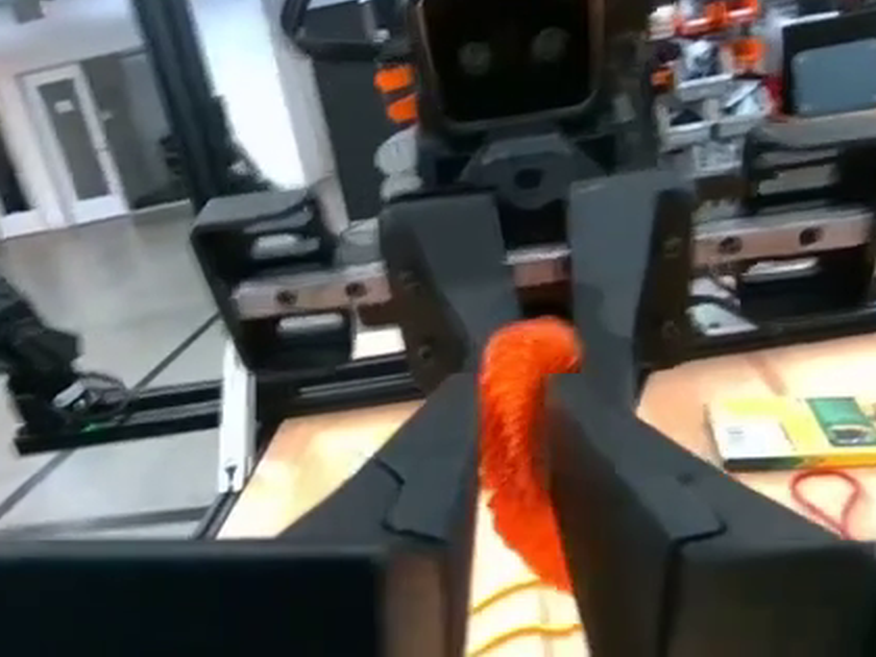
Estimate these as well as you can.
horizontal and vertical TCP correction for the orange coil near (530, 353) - right by 0.4 cm / up by 0.4 cm
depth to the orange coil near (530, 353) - 11.4 cm
